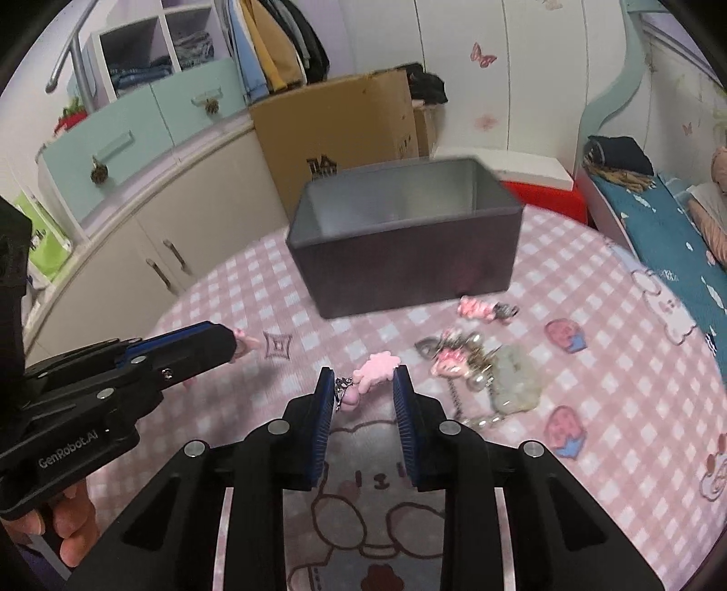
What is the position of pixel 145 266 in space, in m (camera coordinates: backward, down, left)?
(-0.535, -0.095, 0.543)

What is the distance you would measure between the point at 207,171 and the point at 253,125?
256 millimetres

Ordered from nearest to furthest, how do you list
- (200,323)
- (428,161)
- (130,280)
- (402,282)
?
1. (200,323)
2. (402,282)
3. (428,161)
4. (130,280)

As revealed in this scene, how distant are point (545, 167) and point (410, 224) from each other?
4.145 ft

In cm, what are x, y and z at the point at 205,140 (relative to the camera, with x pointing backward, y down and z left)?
(-69.9, -54.1, 52.5)

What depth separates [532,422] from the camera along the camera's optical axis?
0.409 feet

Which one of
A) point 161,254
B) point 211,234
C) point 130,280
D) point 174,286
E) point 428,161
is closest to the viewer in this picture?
point 428,161

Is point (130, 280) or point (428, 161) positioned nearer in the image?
point (428, 161)

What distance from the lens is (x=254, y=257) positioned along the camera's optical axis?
277 mm

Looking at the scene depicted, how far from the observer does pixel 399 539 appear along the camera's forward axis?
0.101 m

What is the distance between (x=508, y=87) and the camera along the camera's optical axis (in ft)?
2.881

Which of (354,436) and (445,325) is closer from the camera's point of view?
(354,436)

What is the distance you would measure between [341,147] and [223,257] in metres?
0.487

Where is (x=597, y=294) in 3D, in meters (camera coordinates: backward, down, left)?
(-0.164, -0.008, -0.182)

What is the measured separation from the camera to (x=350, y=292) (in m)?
0.181

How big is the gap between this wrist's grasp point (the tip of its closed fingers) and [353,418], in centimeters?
3.6

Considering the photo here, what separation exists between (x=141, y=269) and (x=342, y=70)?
1.244 m

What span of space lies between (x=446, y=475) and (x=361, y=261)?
12.5 centimetres

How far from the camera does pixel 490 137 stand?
1114 mm

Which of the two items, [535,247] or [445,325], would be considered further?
[535,247]

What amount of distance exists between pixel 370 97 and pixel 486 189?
1.938 feet

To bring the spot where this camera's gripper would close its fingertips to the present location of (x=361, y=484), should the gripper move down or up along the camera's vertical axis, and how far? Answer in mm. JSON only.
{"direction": "down", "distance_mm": 56}

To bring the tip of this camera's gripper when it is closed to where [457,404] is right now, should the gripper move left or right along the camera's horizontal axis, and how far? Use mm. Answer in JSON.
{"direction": "right", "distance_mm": 50}

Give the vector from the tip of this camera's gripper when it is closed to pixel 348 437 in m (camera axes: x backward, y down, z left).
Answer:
(-0.014, 0.037, 0.010)

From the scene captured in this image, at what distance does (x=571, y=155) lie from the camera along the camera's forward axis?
0.984m

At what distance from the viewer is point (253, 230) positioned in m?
0.884

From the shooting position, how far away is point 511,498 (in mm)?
58
